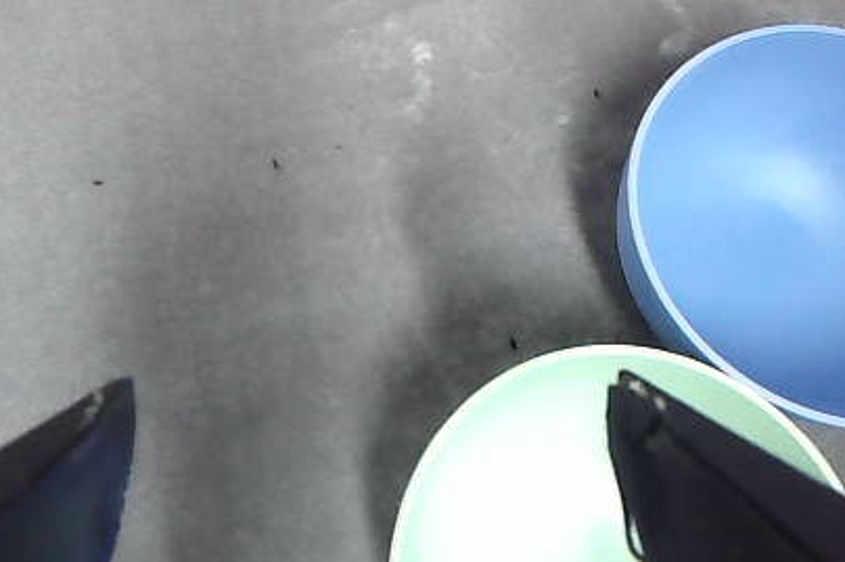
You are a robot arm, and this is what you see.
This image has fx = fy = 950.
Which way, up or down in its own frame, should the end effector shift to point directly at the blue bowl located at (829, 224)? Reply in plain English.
To aim directly at the blue bowl located at (829, 224), the end effector must shift, in its own frame, down.

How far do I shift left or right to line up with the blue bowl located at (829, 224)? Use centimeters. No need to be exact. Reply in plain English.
Looks like 19 cm right.

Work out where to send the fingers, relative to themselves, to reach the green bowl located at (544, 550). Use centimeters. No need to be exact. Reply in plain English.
Move 6 cm right, 16 cm down and 17 cm forward.

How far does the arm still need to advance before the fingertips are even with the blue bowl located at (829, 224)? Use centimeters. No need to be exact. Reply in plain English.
The blue bowl located at (829, 224) is 25 cm ahead.

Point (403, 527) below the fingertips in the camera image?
Yes.

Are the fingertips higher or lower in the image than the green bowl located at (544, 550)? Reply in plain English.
In the image, the fingertips appear higher than the green bowl located at (544, 550).

